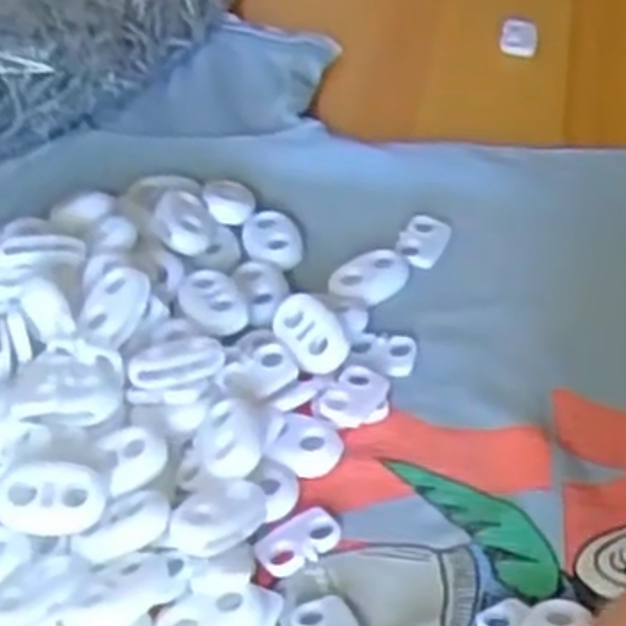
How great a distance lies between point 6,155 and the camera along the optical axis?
0.368 m

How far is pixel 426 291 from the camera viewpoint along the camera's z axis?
0.979ft

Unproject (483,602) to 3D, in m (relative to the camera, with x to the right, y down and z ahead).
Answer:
(0.034, 0.059, 0.224)

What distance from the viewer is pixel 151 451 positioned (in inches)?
9.90

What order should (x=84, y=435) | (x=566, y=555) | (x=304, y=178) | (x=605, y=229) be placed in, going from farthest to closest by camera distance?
(x=304, y=178) → (x=605, y=229) → (x=84, y=435) → (x=566, y=555)

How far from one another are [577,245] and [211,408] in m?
0.112

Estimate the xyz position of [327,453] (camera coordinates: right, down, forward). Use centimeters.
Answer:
(0.3, 3.2, 25.9)

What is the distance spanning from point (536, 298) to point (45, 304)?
0.401 feet

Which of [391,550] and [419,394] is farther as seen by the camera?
[419,394]

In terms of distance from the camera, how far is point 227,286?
0.296 meters

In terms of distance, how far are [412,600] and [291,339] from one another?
75 millimetres

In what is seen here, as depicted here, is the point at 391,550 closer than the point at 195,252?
Yes

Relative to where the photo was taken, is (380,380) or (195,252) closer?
(380,380)

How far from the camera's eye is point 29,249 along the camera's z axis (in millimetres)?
287

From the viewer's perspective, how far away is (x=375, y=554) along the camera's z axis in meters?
0.241

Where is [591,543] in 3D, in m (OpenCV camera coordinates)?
(0.059, 0.049, 0.232)

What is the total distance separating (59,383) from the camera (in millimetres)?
259

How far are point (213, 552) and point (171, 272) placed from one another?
0.091 m

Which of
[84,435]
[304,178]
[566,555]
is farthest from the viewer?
[304,178]

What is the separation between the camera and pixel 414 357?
0.921 feet

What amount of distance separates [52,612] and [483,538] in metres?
0.089

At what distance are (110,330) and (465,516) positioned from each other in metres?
0.094

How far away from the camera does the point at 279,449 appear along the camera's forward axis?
0.843 feet
